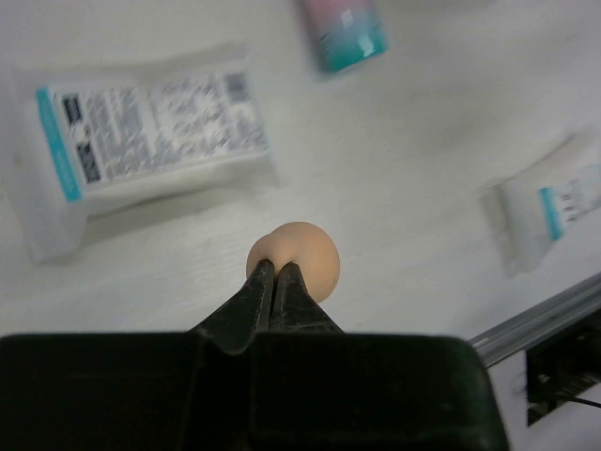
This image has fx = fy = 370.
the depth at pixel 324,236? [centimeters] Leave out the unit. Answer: 17.2
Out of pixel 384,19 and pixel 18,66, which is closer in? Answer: pixel 18,66
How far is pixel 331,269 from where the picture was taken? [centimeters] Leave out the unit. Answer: 16.7
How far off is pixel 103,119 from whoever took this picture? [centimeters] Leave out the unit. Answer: 19.8
